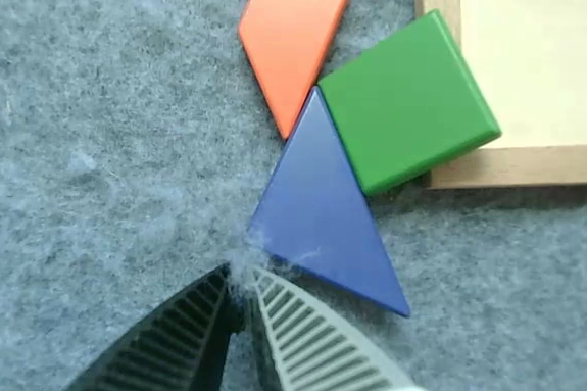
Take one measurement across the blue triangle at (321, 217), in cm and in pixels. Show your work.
Actual size ≈ 3.0 cm
Opposite edges: (259, 244), (364, 200)
Size in the image = sqrt((364 - 259)^2 + (244 - 200)^2) = 114 px
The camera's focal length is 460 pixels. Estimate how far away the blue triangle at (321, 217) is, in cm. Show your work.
Distance = focal length * actual size / size in the image = 460 * 3.0 / 114 = 12.1 cm
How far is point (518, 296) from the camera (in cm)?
12.6
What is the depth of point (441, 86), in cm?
11.2
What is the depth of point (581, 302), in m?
0.125
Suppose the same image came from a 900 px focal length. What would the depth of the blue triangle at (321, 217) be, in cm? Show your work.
Distance = focal length * actual size / size in the image = 900 * 3.0 / 114 = 23.7 cm
